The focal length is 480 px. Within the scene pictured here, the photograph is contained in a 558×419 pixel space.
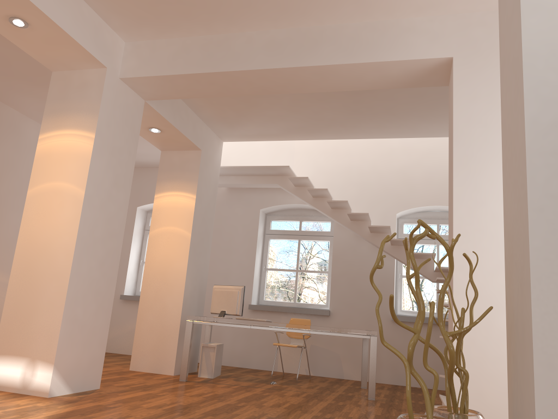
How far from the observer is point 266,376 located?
687cm

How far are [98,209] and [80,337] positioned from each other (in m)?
1.17

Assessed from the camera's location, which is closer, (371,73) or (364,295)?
(371,73)

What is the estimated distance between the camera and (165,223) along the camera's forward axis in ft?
21.6

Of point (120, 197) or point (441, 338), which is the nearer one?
point (120, 197)

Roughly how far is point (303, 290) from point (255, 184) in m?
3.10

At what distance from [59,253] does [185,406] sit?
173cm

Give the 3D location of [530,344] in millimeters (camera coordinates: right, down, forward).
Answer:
(626, 335, 1202)

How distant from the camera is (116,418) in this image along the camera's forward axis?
11.3ft

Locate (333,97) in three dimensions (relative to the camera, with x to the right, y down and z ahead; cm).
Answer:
(65, -132, 573)

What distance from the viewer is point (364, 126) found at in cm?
646

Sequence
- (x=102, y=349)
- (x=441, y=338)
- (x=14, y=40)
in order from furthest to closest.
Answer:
(x=441, y=338), (x=102, y=349), (x=14, y=40)

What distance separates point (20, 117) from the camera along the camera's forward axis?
23.0 feet

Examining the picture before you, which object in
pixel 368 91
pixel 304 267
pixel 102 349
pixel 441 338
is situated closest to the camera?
pixel 102 349

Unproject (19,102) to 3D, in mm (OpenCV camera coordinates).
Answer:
(-3561, -1464, 6641)

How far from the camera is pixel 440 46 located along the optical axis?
403 cm

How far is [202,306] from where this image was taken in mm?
6862

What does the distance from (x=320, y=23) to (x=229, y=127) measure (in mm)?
2810

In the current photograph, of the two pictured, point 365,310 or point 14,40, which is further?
point 365,310

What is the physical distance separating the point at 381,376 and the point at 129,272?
187 inches

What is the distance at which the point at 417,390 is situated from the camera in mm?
6688

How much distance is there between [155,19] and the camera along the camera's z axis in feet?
14.7

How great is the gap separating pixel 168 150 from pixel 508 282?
19.5 ft
